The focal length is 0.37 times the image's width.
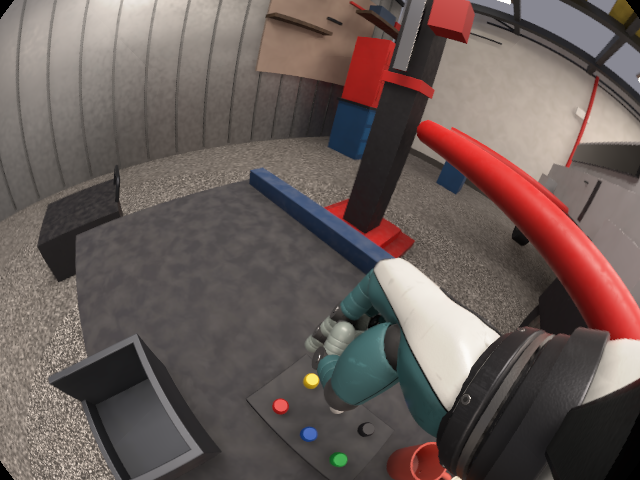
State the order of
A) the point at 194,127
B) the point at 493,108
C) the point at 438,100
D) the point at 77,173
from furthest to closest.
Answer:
the point at 438,100, the point at 493,108, the point at 194,127, the point at 77,173

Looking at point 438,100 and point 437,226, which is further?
point 438,100

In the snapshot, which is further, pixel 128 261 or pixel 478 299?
pixel 478 299

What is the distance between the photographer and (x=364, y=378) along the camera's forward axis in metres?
0.087

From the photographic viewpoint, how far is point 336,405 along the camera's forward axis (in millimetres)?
99

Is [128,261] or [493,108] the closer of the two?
[128,261]

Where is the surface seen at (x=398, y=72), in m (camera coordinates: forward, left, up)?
(1.257, -0.537, 1.147)

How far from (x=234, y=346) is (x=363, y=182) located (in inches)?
64.82

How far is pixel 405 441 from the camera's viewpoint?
0.290 m

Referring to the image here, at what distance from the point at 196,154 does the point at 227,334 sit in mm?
3479

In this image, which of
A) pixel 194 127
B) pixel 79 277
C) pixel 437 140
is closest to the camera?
pixel 79 277

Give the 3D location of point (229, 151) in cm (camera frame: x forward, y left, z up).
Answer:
(333.3, 142.8, 139.7)

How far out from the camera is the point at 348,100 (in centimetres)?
368.5

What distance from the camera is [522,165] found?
13.083ft

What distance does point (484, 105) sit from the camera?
13.468 ft

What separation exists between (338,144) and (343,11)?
2920mm

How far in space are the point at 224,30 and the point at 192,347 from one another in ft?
12.557

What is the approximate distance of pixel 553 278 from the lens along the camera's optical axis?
8.728 ft

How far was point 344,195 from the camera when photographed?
2879 millimetres

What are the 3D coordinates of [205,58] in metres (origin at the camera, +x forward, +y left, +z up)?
(2.314, 1.607, 2.547)

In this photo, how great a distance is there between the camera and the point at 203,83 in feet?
8.396

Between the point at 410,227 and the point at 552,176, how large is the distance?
2590mm

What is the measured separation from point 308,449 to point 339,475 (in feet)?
0.221
